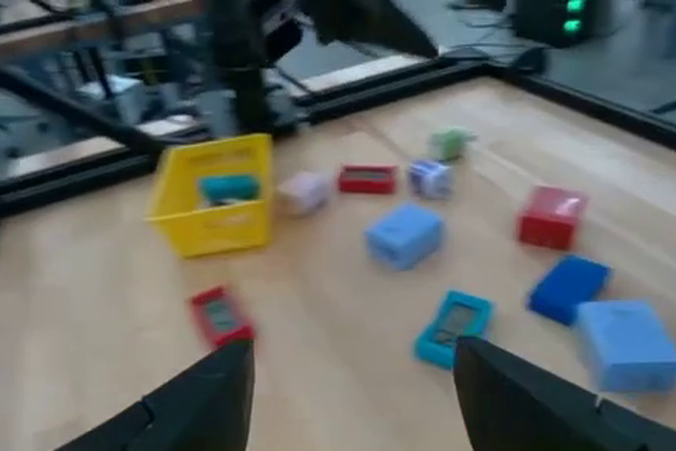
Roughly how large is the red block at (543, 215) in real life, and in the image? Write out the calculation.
Physical size ~ 4.5 cm
Edges: (522, 211), (577, 223)
Size in pixels = sqrt((577 - 522)**2 + (223 - 211)**2) = 56 px
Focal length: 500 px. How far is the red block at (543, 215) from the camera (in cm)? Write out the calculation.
Depth = focal length * physical size / size in pixels = 500 * 4.5 / 56 = 40.2 cm
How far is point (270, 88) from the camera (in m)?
0.680
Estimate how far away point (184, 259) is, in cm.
49.6
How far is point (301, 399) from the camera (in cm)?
34.5
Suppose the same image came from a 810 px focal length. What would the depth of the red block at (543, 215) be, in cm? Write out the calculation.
Depth = focal length * physical size / size in pixels = 810 * 4.5 / 56 = 65.1 cm
